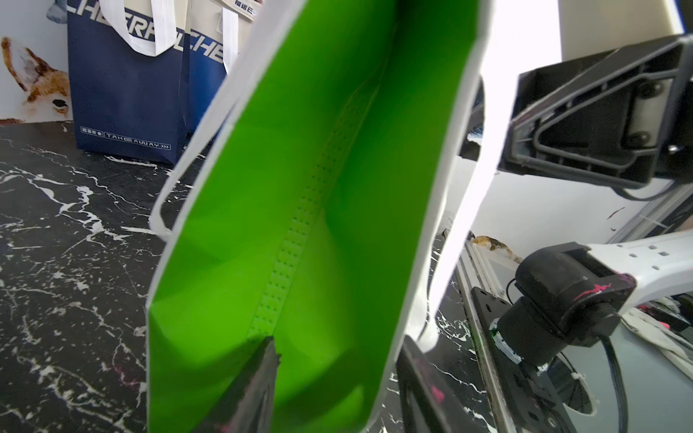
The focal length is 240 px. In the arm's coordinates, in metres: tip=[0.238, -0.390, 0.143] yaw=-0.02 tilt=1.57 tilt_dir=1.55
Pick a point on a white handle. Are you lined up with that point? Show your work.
White handle: at (155, 48)
Where the gripper would land if it went straight down: below the picture
Gap right in the picture ≈ -0.257 m
Gap up in the picture ≈ 0.296 m
Picture right, in the arm's axes = (cos(yaw), sin(yaw)) = (cos(-0.02), sin(-0.02)) = (1.000, -0.020)
Picture up, in the arm's axes = (-sin(yaw), cos(yaw)) = (0.020, 1.000)
Move = gap right · picture right + gap up · picture up = -0.257 · (1.000, -0.020) + 0.296 · (0.020, 1.000) = (-0.251, 0.301) m
Goal = tip + move = (0.238, -0.390) + (-0.251, 0.301) = (-0.013, -0.089) m
Length of the move = √((-0.251)² + 0.301²) = 0.392 m
Lined up (within 0.02 m)? 0.392 ≥ 0.02, so no
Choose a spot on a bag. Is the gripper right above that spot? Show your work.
Bag: at (128, 68)
Where the gripper would land if it went straight down: below the picture
Gap right in the picture ≈ -0.282 m
Gap up in the picture ≈ 0.285 m
Picture right, in the arm's axes = (cos(yaw), sin(yaw)) = (cos(-0.02), sin(-0.02)) = (1.000, -0.020)
Picture up, in the arm's axes = (-sin(yaw), cos(yaw)) = (0.020, 1.000)
Move = gap right · picture right + gap up · picture up = -0.282 · (1.000, -0.020) + 0.285 · (0.020, 1.000) = (-0.276, 0.291) m
Goal = tip + move = (0.238, -0.390) + (-0.276, 0.291) = (-0.038, -0.099) m
Length of the move = √((-0.276)² + 0.291²) = 0.401 m
Lined up (within 0.02 m)? 0.401 ≥ 0.02, so no
